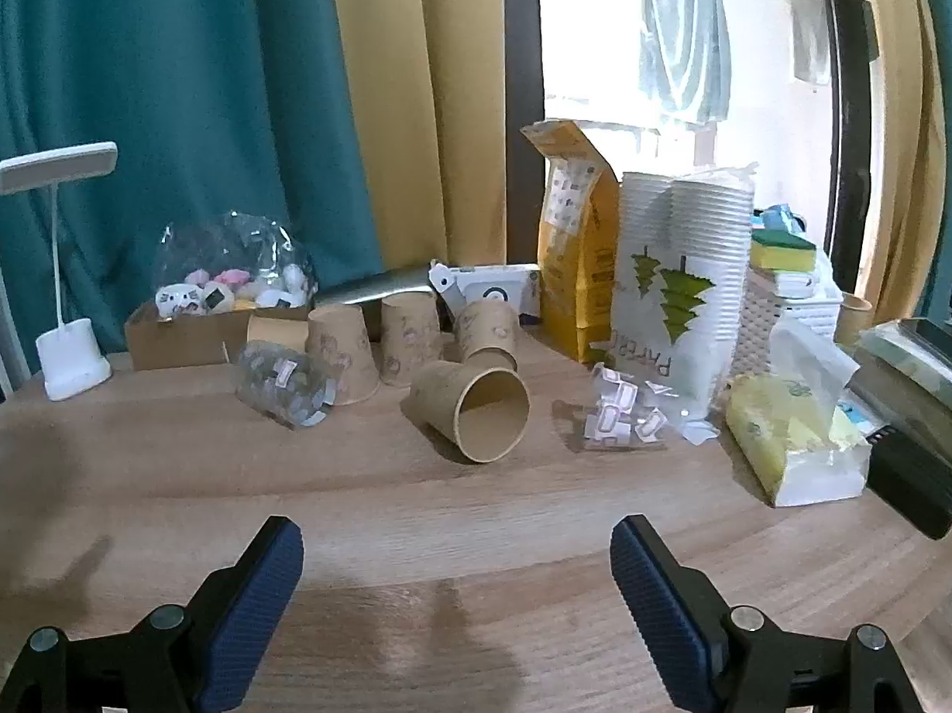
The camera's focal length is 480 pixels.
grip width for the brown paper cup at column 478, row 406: 0.07 meters
